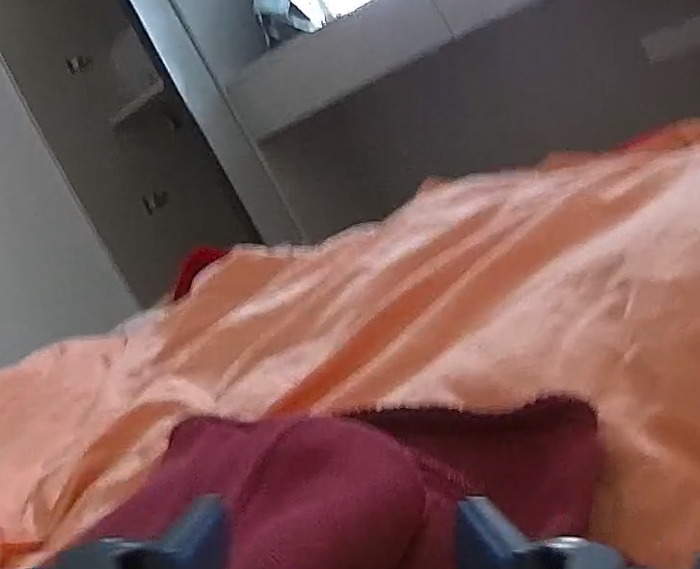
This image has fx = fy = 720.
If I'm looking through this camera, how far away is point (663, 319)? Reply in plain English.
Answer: Along the camera's viewing axis, point (663, 319) is 0.251 m out.
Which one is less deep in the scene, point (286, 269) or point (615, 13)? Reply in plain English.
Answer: Comparing point (286, 269) and point (615, 13), the smaller distance from the camera belongs to point (286, 269).
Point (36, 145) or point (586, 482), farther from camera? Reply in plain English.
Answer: Of the pair point (36, 145) and point (586, 482), the one farther out is point (36, 145).
